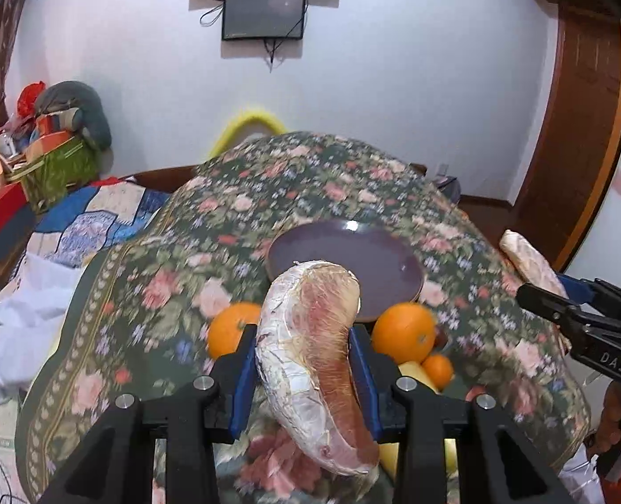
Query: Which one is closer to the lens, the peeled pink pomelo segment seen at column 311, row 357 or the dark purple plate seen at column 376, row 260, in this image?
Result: peeled pink pomelo segment
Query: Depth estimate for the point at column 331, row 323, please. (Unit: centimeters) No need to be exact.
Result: 12
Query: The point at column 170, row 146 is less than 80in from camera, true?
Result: yes
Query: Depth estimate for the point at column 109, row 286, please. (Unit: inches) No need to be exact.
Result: 12
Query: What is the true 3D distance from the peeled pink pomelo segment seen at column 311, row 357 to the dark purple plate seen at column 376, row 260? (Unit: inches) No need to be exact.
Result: 11
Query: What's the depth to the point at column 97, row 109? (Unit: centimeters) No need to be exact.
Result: 99
